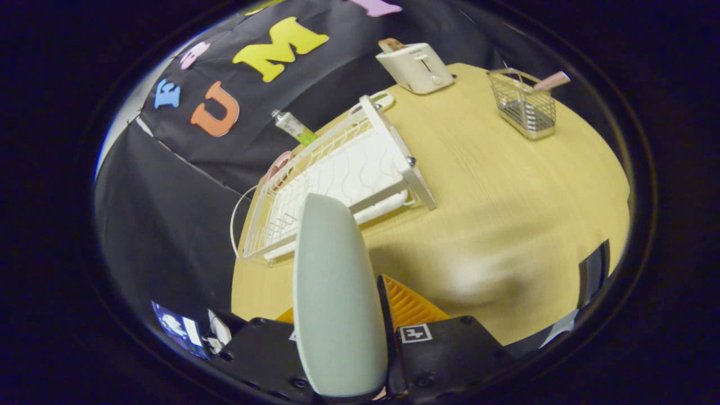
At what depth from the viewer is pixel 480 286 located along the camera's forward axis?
0.131 metres

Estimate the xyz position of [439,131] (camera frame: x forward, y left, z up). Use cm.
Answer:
(27.0, -12.8, 14.9)

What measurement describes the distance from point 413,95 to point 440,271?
49.1 cm

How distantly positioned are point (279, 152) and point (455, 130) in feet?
2.725

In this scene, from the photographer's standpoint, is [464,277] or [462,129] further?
[462,129]

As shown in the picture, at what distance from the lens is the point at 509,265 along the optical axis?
0.122 m

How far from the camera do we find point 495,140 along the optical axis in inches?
7.67

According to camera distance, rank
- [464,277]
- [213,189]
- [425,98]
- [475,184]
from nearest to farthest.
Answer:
1. [464,277]
2. [475,184]
3. [425,98]
4. [213,189]

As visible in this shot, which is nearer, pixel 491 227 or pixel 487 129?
pixel 491 227

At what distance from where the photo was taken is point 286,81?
1.672ft

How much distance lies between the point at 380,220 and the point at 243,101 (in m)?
0.859

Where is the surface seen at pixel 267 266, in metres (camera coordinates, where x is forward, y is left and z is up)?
(0.371, 0.237, -0.167)

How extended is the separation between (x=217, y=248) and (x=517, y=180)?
44.57 inches

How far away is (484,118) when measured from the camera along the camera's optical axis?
0.736 feet

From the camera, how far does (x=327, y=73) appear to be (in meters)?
0.510

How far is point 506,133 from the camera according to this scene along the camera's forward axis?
0.615ft

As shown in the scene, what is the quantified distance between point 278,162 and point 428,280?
2.311 ft

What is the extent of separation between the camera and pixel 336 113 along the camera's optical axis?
679 mm

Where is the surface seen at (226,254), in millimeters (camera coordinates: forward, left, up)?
(718, 740, -292)

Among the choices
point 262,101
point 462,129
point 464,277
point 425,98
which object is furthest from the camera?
point 262,101

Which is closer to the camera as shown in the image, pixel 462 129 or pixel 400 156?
pixel 400 156

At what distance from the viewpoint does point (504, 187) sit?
0.535ft

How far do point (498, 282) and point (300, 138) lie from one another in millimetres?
608
